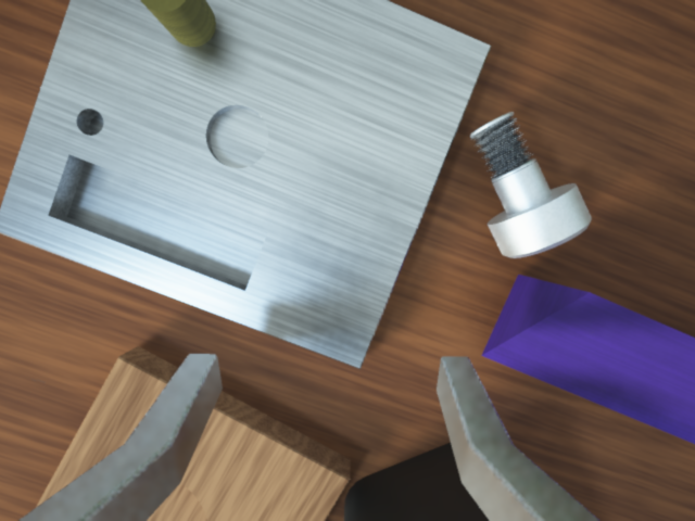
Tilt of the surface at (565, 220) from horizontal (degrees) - 4°
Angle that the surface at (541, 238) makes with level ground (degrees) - 28°
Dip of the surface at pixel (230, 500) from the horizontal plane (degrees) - 0°
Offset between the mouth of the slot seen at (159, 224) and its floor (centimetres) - 0.9 centimeters
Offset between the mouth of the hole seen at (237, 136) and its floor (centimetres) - 0.4 centimeters
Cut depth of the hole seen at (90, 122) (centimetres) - 0.6 centimeters
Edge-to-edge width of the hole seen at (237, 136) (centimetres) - 2.1 centimeters
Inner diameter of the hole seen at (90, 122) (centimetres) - 0.9 centimeters
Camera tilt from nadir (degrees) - 4°
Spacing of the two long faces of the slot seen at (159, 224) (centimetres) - 2.2 centimeters
